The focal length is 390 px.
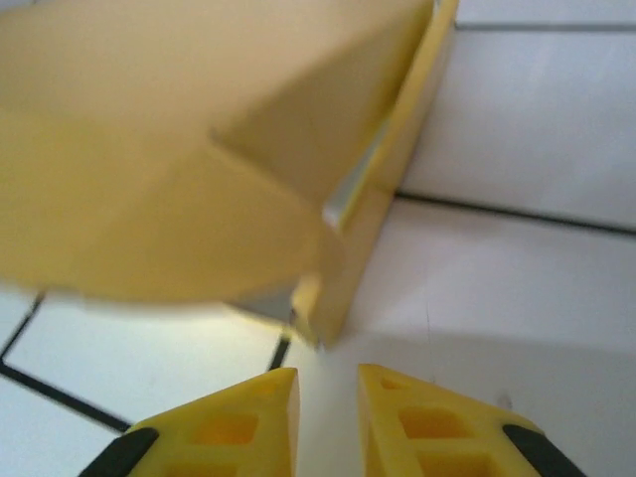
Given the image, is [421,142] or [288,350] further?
[421,142]

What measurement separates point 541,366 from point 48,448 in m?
0.146

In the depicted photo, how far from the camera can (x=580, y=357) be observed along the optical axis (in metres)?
0.102

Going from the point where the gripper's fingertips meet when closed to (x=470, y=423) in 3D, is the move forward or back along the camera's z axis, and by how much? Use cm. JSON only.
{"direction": "back", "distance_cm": 2.9}

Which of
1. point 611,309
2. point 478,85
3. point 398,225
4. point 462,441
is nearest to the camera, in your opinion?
point 462,441

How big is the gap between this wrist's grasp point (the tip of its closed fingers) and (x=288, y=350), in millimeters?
29

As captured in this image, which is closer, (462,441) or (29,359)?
(462,441)

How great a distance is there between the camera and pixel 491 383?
0.340ft

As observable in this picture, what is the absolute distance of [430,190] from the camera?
139 mm

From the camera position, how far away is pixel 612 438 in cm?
9.2

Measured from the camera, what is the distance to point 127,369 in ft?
0.418

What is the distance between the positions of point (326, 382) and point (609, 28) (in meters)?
0.181

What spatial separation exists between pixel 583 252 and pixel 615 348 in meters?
0.028

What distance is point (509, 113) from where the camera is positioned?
0.149 metres

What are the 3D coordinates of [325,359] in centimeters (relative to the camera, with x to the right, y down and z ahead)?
(0.2, 3.5, 11.6)

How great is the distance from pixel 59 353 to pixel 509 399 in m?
0.145

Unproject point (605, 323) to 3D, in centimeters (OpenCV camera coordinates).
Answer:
(7.8, 2.2, 10.5)

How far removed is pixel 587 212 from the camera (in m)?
0.122

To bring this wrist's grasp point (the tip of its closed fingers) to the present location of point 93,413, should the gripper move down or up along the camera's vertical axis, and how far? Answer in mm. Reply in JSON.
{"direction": "down", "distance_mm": 20}

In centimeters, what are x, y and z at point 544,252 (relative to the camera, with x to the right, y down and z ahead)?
(6.9, 0.3, 11.9)

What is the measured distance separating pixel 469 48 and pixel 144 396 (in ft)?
0.616

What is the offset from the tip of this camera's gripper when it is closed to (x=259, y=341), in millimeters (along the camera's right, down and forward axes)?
(-20, -3, 30)

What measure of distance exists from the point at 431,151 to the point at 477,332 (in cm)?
7.0

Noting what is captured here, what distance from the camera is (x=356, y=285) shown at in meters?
0.124

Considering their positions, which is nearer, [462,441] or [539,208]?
[462,441]

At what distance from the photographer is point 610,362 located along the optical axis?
10.0 cm

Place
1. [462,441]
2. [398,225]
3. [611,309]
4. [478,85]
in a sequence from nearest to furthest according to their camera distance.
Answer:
1. [462,441]
2. [611,309]
3. [398,225]
4. [478,85]
